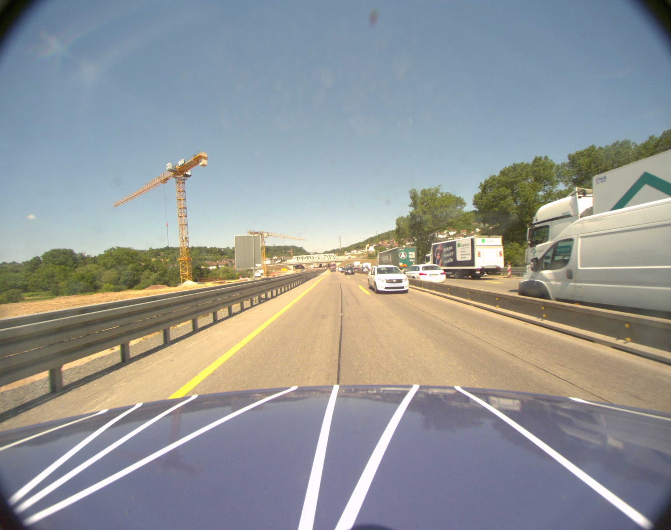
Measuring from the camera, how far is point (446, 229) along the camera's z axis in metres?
61.9

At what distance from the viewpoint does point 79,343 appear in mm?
3404

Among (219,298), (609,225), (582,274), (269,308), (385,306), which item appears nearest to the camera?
(609,225)

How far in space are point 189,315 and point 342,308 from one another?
514cm

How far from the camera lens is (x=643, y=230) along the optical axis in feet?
13.2

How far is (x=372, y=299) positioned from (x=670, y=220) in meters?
8.72

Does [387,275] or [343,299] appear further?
[387,275]

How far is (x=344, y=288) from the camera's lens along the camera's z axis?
1684 cm

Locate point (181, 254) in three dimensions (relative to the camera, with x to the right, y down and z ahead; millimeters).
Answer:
(-45726, -3908, 69501)

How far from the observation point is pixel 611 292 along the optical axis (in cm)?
446

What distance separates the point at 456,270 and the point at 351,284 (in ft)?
31.8

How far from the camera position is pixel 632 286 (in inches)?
163

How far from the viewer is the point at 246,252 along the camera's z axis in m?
11.3

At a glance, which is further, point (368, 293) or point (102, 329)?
point (368, 293)

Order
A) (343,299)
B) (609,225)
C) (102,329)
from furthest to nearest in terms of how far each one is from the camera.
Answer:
(343,299), (609,225), (102,329)

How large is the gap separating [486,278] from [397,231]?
53506mm

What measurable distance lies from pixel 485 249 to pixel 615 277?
15.9 m

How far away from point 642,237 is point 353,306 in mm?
7429

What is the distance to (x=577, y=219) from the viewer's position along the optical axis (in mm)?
7993

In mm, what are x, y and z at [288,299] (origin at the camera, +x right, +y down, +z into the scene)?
(-2597, 1695, 12716)

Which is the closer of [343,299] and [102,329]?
[102,329]

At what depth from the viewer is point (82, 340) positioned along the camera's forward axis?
3.46m

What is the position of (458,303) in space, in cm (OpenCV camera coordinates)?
(449, 134, 870)
